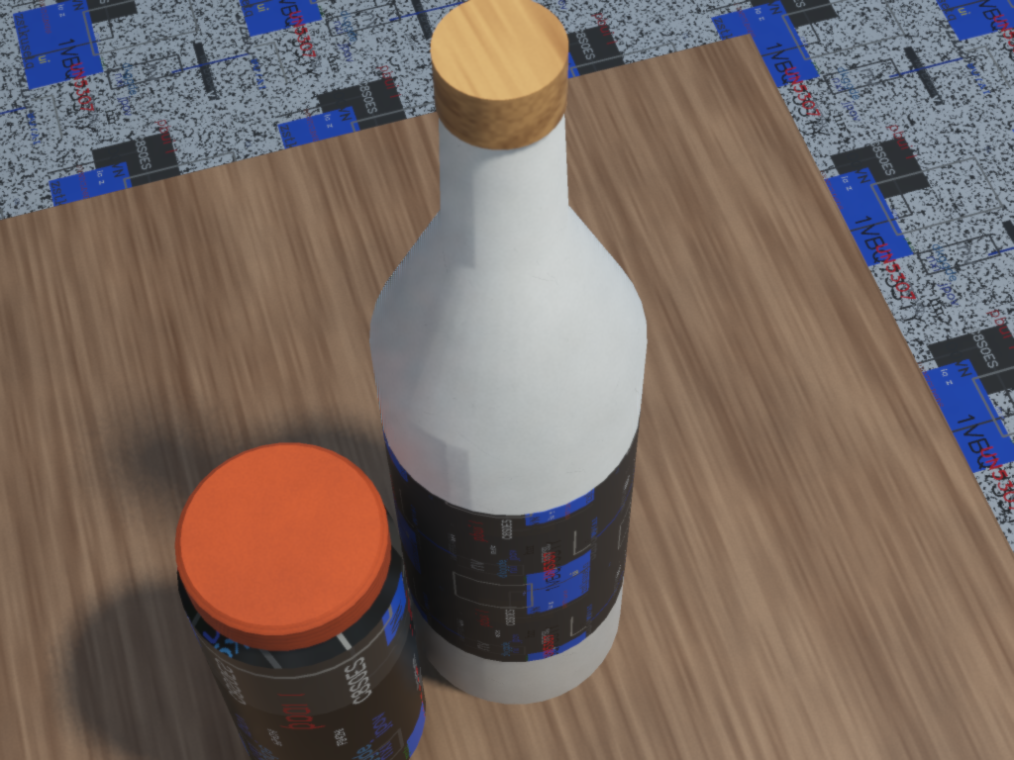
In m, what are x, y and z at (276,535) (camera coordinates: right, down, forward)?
(-0.064, 0.044, 0.485)

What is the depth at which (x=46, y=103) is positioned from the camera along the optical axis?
173.6 cm

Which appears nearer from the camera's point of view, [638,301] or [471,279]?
[471,279]

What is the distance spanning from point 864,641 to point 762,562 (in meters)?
0.05

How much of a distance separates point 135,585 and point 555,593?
0.605ft

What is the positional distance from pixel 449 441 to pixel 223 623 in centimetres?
8.2

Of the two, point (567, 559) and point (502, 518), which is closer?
point (502, 518)

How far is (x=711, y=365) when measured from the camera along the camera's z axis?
26.97 inches

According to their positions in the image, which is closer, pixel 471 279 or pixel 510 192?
pixel 510 192

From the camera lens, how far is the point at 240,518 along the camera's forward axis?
488mm

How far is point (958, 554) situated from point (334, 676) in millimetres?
260

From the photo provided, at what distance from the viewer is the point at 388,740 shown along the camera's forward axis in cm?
56.5

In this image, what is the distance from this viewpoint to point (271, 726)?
0.53m

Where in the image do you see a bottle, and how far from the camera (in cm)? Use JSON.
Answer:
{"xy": [509, 378], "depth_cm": 44.0}

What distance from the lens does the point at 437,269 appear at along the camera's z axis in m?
0.43

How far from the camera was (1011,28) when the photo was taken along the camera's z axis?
1.77m

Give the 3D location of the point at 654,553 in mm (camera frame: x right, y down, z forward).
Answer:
(55, 65, 643)

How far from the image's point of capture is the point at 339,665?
0.49 metres
